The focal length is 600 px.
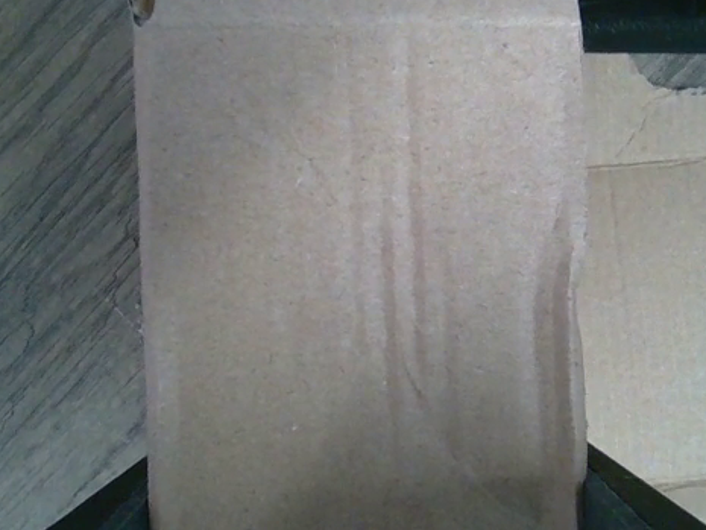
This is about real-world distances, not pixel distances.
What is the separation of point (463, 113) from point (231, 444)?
0.05 metres

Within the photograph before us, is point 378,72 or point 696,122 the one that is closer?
point 378,72

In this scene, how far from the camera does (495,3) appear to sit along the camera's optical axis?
71 mm

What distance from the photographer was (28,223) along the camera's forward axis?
7.70 inches

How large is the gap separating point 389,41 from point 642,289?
148 mm

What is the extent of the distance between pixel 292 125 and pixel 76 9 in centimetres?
15.9

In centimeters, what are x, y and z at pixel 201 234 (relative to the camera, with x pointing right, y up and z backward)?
(-1.8, 0.4, -7.2)

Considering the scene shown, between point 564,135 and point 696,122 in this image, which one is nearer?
point 564,135

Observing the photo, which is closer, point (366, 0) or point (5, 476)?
point (366, 0)

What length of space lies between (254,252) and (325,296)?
1.0 centimetres

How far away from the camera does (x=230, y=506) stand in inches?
2.93

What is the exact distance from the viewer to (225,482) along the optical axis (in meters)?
0.07

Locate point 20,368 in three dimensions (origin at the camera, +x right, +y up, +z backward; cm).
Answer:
(-10.9, -3.4, -19.8)

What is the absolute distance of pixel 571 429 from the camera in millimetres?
76

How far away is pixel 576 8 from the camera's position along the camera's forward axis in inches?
2.82

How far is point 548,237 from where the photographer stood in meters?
0.07

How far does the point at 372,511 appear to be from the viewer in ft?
0.25

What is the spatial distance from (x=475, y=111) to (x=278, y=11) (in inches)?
1.05

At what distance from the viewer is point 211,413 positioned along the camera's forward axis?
7.3cm

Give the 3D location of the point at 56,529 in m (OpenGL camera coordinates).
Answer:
(-0.033, -0.029, -0.066)
